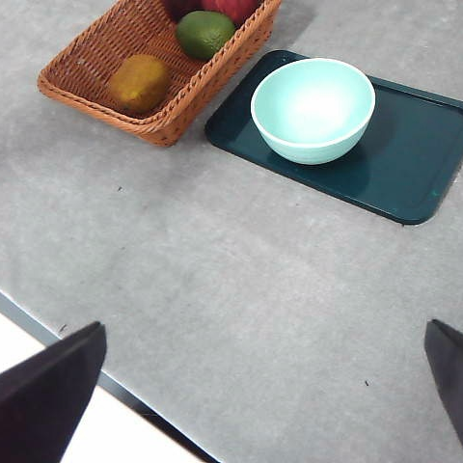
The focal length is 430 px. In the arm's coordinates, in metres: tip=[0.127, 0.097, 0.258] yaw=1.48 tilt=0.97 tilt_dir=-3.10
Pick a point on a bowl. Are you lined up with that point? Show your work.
Bowl: at (312, 106)
Spot straight below the gripper: (326, 450)
Error right in the picture ≈ 0.011 m, after correcting for the viewing angle (in raw pixels, the point is left of the landing spot)
Error up in the picture ≈ 0.332 m
Picture right, in the arm's axes = (cos(yaw), sin(yaw)) = (cos(1.48), sin(1.48)) = (0.091, 0.996)
Picture up, in the arm's axes = (-sin(yaw), cos(yaw)) = (-0.996, 0.091)
Move = error right × picture right + error up × picture up = 0.011 × (0.091, 0.996) + 0.332 × (-0.996, 0.091) = (-0.330, 0.041) m
Target = tip + move = (0.127, 0.097) + (-0.330, 0.041) = (-0.203, 0.138) m
Length of the move = √((-0.330)² + 0.041²) = 0.333 m
Lined up (within 0.02 m)? 0.333 ≥ 0.02, so no
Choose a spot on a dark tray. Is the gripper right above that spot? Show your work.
Dark tray: at (397, 174)
Spot straight below the gripper: (326, 450)
Error right in the picture ≈ 0.089 m
Error up in the picture ≈ 0.245 m
Picture right, in the arm's axes = (cos(yaw), sin(yaw)) = (cos(1.48), sin(1.48)) = (0.091, 0.996)
Picture up, in the arm's axes = (-sin(yaw), cos(yaw)) = (-0.996, 0.091)
Move = error right × picture right + error up × picture up = 0.089 × (0.091, 0.996) + 0.245 × (-0.996, 0.091) = (-0.236, 0.111) m
Target = tip + move = (0.127, 0.097) + (-0.236, 0.111) = (-0.109, 0.208) m
Length of the move = √((-0.236)² + 0.111²) = 0.261 m
Lined up (within 0.02 m)? 0.261 ≥ 0.02, so no
